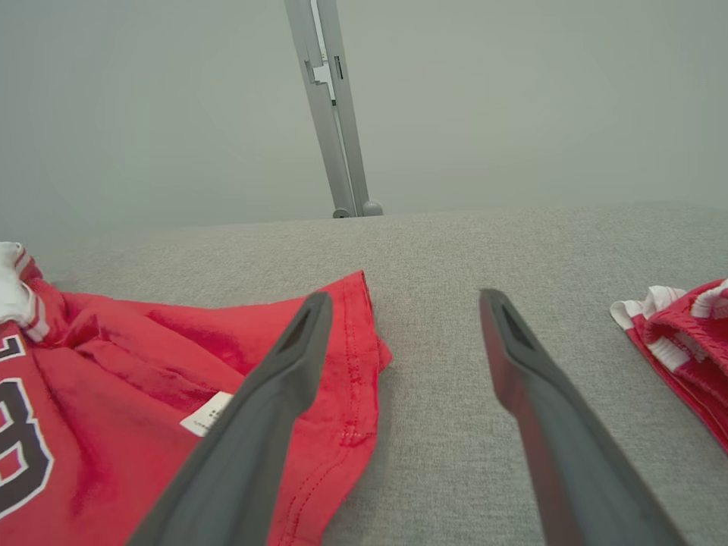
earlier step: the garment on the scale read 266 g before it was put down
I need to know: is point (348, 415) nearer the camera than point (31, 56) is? yes
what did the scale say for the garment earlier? the scale read 266 g.
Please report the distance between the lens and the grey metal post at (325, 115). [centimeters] 66.6 centimetres
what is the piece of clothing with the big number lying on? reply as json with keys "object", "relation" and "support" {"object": "clothing with number", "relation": "on", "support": "grey surface"}
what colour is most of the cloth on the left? red
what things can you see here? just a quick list two pieces of clothing, grey surface, metal post, wall, gripper fingers
